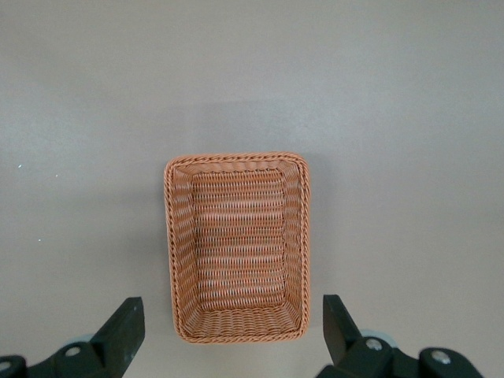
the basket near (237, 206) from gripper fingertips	407 mm
